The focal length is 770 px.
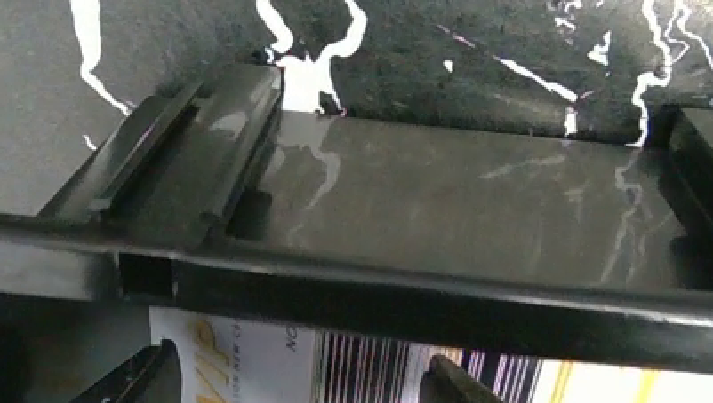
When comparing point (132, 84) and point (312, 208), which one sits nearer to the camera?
point (312, 208)

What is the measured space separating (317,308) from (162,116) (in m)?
0.053

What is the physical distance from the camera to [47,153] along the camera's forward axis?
0.177 metres

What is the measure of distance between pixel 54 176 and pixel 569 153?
0.116m

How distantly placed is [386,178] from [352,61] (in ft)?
0.124

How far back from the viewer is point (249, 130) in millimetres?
129

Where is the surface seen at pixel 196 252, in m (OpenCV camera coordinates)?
(-0.020, 0.006, 0.093)

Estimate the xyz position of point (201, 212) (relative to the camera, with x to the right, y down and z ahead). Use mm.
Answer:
(-21, 2, 102)

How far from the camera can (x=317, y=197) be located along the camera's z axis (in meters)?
0.124

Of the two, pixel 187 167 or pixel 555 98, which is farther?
pixel 555 98

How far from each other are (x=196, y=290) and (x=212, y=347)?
0.069 meters

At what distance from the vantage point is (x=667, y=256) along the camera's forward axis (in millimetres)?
113

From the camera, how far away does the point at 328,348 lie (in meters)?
0.147

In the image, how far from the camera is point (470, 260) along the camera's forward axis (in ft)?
0.350

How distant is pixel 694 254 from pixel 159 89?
11.1cm

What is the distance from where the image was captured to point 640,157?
0.504 ft

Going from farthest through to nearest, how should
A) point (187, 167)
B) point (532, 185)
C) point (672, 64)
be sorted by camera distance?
point (672, 64)
point (532, 185)
point (187, 167)

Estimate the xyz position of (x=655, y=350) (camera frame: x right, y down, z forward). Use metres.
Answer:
(0.035, 0.018, 0.093)

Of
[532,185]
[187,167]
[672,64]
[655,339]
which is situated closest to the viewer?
[655,339]

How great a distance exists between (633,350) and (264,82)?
8.9 cm

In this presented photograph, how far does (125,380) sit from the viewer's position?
0.117 meters

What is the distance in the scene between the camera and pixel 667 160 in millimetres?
151

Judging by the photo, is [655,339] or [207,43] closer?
[655,339]
